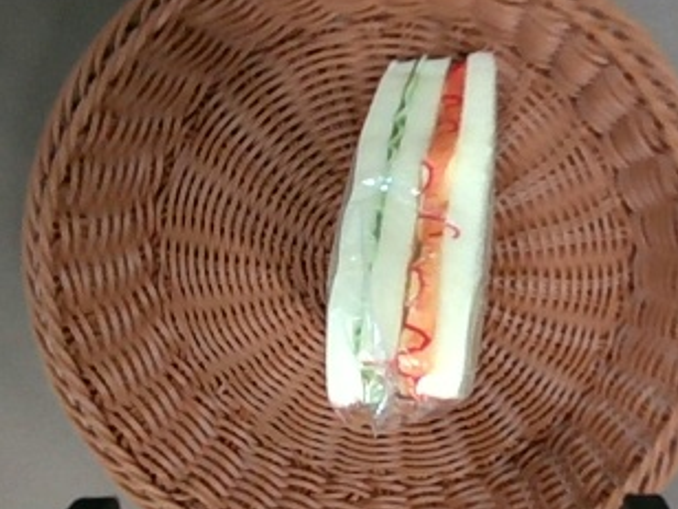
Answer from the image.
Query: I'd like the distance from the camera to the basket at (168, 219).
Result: The depth is 402mm.
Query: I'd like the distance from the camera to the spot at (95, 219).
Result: The depth is 385mm.
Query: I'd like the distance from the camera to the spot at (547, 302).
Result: The depth is 370mm.
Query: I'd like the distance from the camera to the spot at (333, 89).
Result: The depth is 374mm.
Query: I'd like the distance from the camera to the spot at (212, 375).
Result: The depth is 424mm.
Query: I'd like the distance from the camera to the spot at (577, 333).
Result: The depth is 374mm.
